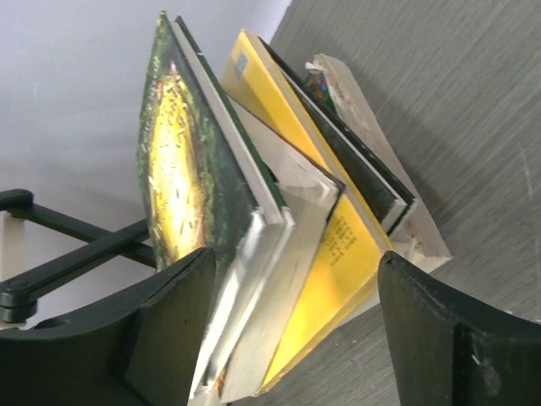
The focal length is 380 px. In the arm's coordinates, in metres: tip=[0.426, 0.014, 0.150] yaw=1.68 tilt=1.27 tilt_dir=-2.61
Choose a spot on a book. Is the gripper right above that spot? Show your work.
Book: at (356, 242)
Going straight down, the gripper lands at: (354, 260)
Error right in the image ≈ 0.002 m
Error up in the image ≈ 0.008 m
Image right, in the arm's axes = (cos(yaw), sin(yaw)) = (cos(1.68), sin(1.68)) = (-0.109, 0.994)
Image up, in the arm's axes = (-sin(yaw), cos(yaw)) = (-0.994, -0.109)
Move = error right * image right + error up * image up = 0.002 * (-0.109, 0.994) + 0.008 * (-0.994, -0.109) = (-0.008, 0.001) m
New position = tip + move = (0.426, 0.014) + (-0.008, 0.001) = (0.418, 0.015) m
Length of the move = sqrt((-0.008)^2 + 0.001^2) = 0.008 m
Lined up (within 0.02 m)? 0.008 < 0.02, so yes
